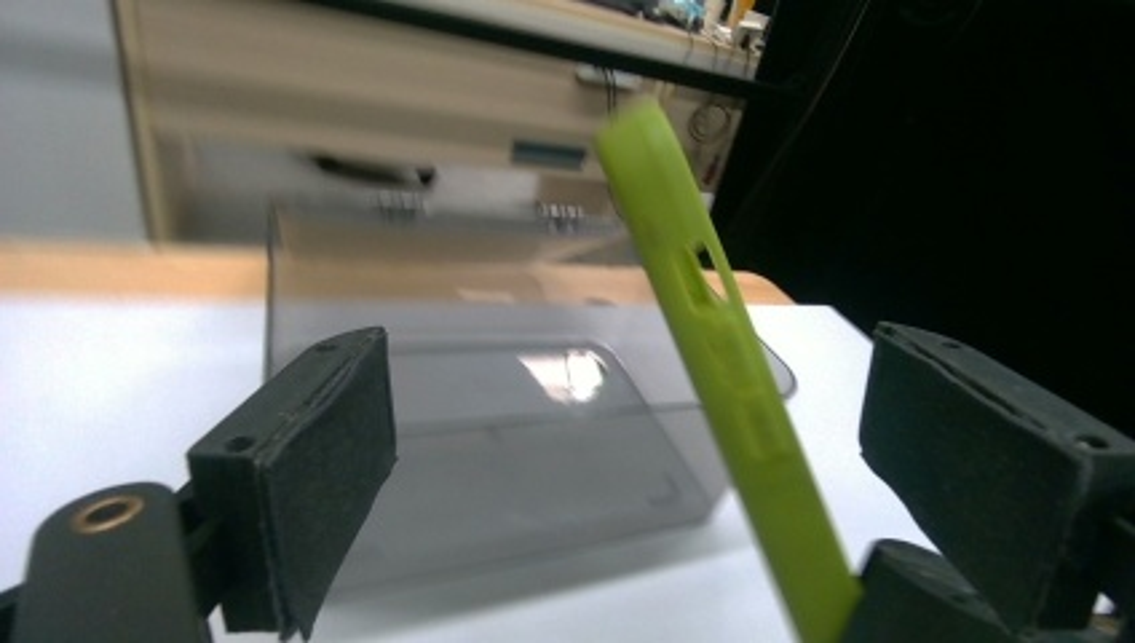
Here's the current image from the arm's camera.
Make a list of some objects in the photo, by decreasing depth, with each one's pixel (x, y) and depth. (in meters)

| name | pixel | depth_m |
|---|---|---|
| clear plastic container | [536, 411] | 0.356 |
| green plastic strip | [651, 183] | 0.108 |

